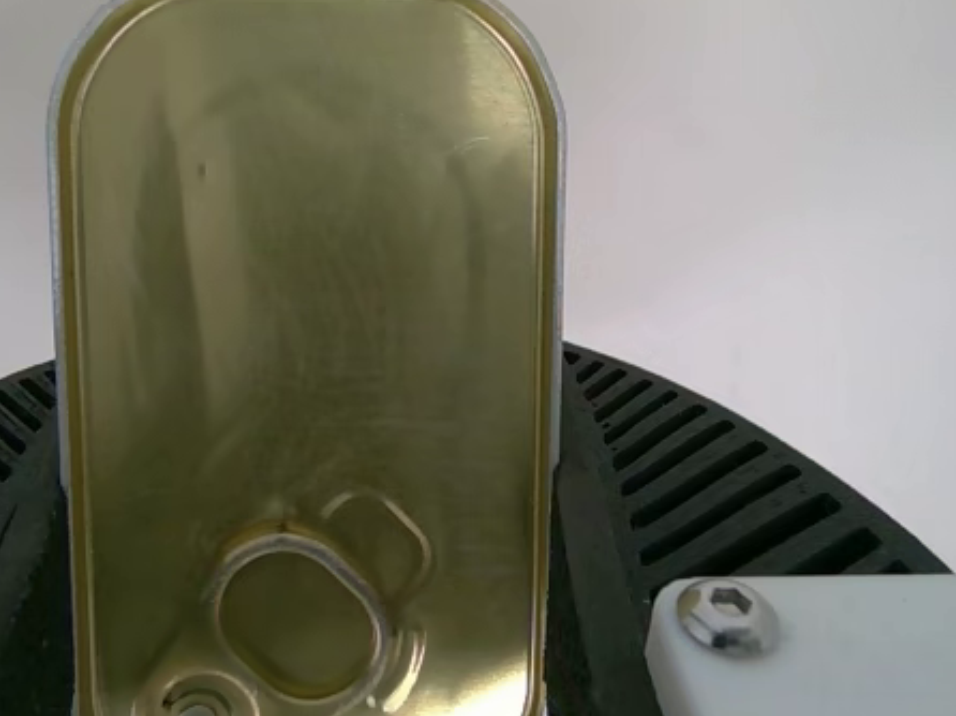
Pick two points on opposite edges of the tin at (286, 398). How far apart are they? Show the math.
Real size ≈ 5.2 cm
Endpoints: (58, 398), (558, 398)
Size in the image = 558 − 58 = 500 px
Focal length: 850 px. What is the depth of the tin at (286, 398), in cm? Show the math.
Depth = focal length × real size / size in the image = 850 × 5.2 / 500 = 8.8 cm
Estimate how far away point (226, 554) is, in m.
0.09
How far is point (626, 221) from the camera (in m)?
0.22
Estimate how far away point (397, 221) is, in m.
0.09
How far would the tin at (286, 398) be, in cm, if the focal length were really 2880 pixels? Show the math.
Depth = focal length × real size / size in the image = 2880 × 5.2 / 500 = 30.0 cm
